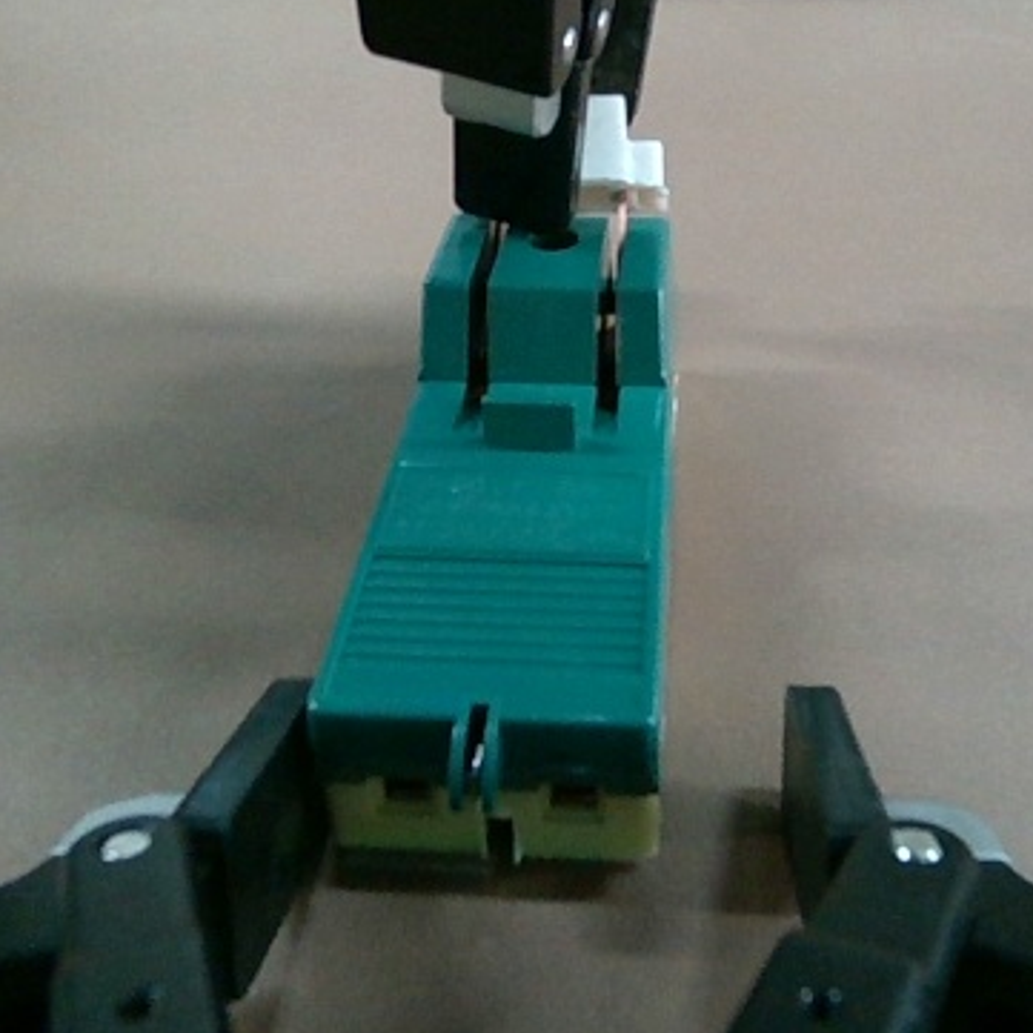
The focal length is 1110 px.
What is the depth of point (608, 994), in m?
0.13
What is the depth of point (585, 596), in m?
0.15
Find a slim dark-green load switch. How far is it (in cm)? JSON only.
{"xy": [513, 596], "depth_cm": 14.8}
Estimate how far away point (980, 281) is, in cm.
28.3
